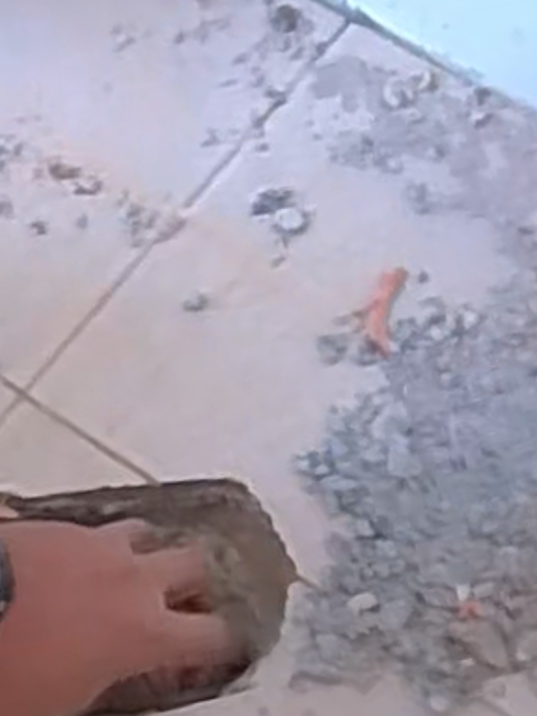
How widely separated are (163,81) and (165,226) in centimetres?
9.1

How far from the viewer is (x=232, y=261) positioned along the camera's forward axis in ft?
2.069

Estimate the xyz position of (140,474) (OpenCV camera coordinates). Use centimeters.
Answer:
(-5.8, 5.4, 57.6)

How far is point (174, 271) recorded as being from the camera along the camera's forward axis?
630 mm

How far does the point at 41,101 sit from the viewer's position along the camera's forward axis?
2.216ft

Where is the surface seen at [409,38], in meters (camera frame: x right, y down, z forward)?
(0.076, -0.168, 0.679)

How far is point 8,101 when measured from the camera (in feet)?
2.222

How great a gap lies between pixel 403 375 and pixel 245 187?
0.132 metres

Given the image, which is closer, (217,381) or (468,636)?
(468,636)

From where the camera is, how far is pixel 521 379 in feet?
1.942

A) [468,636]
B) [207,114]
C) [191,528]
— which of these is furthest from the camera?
[207,114]

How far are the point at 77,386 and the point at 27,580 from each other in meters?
0.137

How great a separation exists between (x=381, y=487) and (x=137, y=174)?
0.688 feet

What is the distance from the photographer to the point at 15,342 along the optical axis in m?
0.615

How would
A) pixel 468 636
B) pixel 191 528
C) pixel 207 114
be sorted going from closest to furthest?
pixel 468 636, pixel 191 528, pixel 207 114

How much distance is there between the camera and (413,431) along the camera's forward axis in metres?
0.580

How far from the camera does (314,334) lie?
607 mm

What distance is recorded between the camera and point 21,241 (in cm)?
64.2

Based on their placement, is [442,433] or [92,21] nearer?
[442,433]

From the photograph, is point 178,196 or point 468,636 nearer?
point 468,636

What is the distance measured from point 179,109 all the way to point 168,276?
10.0cm

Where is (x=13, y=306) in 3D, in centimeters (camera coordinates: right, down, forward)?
(-12.2, -2.4, 62.3)

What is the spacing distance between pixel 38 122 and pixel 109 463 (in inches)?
7.74
